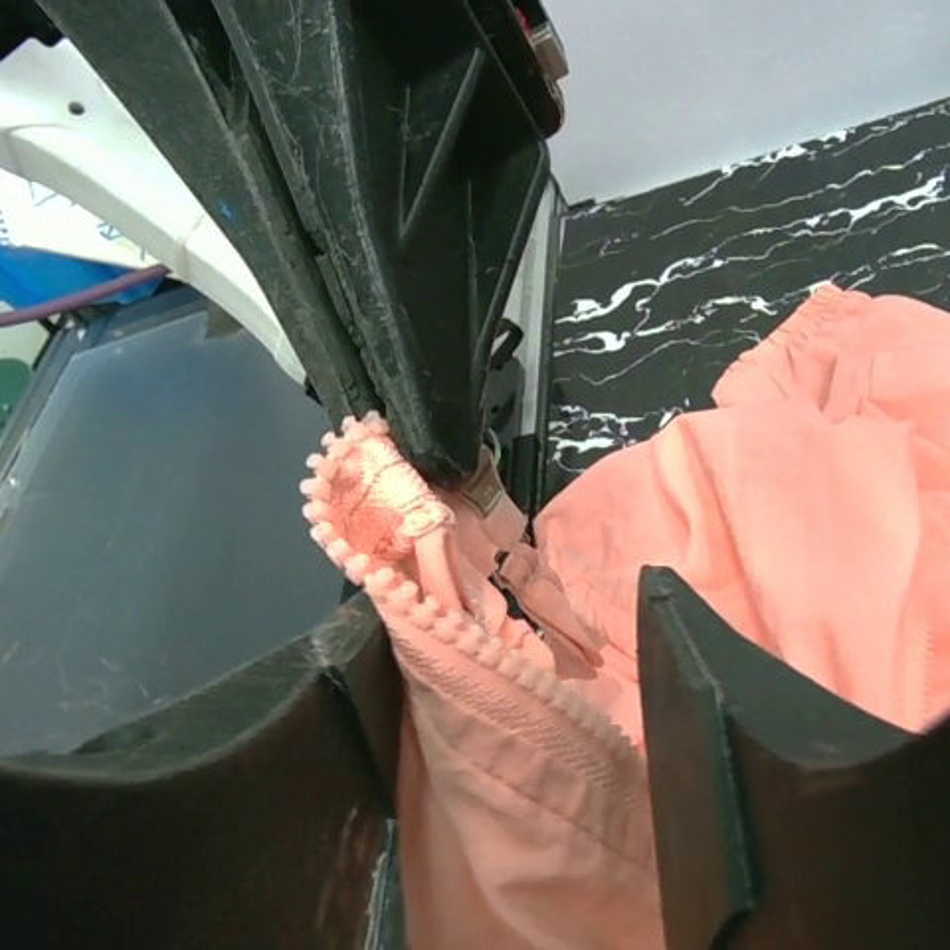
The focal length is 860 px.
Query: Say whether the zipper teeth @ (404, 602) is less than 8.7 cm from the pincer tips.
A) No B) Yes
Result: B
